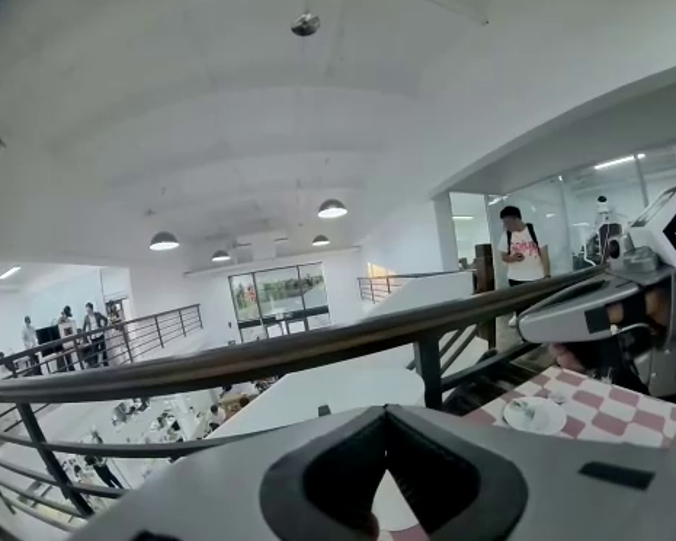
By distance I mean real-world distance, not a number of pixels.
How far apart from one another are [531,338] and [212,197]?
5617 mm

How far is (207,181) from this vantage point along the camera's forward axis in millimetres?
4046

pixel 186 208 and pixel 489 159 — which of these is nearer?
pixel 489 159

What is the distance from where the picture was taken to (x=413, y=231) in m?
3.874

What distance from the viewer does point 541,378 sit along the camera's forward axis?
0.441 meters

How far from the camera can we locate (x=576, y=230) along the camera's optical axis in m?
2.225

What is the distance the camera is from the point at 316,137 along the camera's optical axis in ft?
11.304

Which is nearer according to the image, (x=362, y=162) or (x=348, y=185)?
(x=362, y=162)

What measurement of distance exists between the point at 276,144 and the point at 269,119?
1.828 ft

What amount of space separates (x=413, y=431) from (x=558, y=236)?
4379 millimetres

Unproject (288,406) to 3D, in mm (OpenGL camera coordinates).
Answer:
(-509, -1267, -1864)

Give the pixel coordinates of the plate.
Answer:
(535,416)

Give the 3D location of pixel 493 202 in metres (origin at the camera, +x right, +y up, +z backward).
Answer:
(2.922, 1.394, -3.518)

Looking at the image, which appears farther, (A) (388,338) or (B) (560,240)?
(B) (560,240)

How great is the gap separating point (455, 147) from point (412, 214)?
1.677 metres

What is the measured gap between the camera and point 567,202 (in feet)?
7.540

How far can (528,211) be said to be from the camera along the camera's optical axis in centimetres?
302.3

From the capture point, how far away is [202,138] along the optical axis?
3025 mm
